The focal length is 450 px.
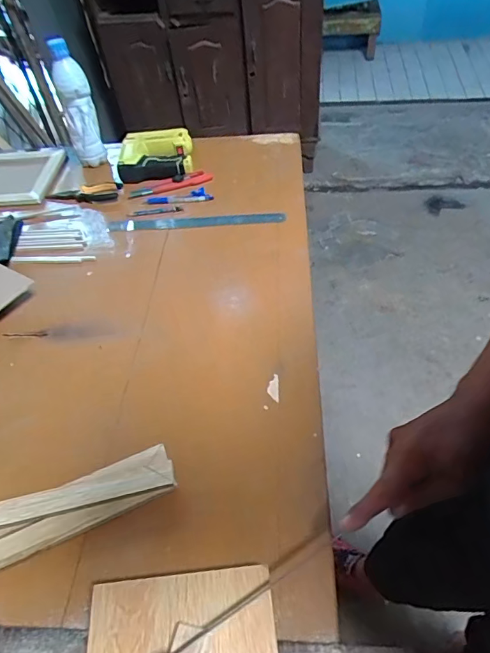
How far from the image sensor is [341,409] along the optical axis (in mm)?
1405

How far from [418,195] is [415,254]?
0.442 metres

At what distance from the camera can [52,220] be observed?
853mm

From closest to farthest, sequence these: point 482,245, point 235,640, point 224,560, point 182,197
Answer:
point 235,640 → point 224,560 → point 182,197 → point 482,245

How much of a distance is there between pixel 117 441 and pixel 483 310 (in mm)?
1556

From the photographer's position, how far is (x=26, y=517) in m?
0.460

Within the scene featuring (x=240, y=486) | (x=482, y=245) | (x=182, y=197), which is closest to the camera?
(x=240, y=486)

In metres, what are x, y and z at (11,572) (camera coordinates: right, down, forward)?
(-0.227, 0.239, 0.436)

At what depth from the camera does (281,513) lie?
47.1cm

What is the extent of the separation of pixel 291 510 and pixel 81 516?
21.7 cm

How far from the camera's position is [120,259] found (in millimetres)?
760

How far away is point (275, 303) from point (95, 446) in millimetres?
310

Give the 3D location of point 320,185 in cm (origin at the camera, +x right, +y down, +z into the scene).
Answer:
(38.4, -71.8, 228.1)

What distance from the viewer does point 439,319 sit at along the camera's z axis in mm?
1663

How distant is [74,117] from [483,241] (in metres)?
1.744

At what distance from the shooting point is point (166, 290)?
660 millimetres

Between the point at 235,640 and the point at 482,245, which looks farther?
the point at 482,245

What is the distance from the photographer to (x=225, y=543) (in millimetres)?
450

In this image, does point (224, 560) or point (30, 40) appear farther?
point (30, 40)

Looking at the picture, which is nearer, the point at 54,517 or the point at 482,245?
the point at 54,517

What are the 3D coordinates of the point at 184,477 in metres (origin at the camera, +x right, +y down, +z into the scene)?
(-0.066, 0.166, 0.495)

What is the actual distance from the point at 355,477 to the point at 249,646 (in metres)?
0.979

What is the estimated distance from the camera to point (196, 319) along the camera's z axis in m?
0.623
